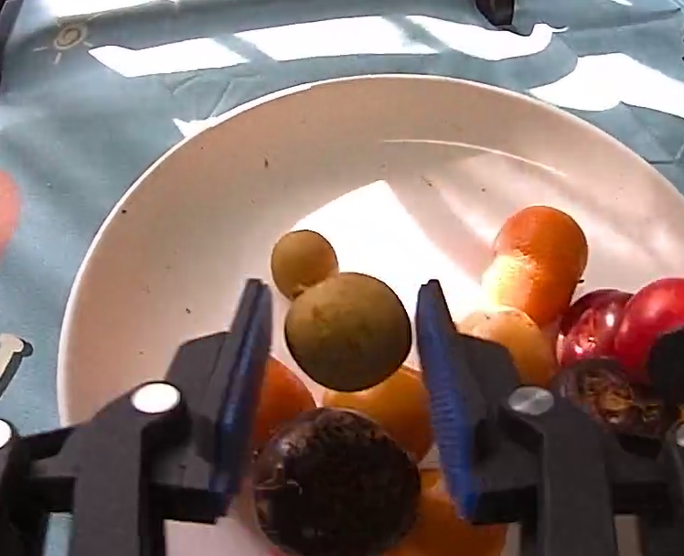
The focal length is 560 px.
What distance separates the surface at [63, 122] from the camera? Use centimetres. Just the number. 25.2
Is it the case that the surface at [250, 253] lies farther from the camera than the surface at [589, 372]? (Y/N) Y
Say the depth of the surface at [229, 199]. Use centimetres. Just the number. 22.8
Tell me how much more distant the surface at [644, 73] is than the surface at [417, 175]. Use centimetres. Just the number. 5.5
